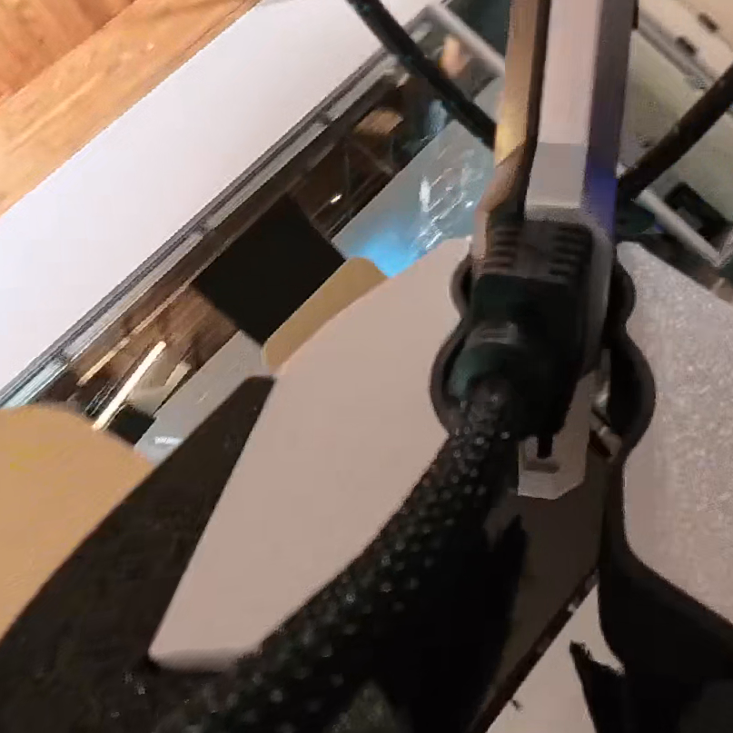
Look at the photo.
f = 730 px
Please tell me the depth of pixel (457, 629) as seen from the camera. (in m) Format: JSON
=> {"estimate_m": 0.075}
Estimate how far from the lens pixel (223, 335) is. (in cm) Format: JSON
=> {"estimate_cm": 444.8}
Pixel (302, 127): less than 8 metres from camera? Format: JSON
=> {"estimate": true}
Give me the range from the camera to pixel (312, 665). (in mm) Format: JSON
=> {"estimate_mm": 63}
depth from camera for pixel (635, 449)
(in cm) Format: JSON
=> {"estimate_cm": 8.0}
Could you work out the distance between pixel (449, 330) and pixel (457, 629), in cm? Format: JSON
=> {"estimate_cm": 4.2}
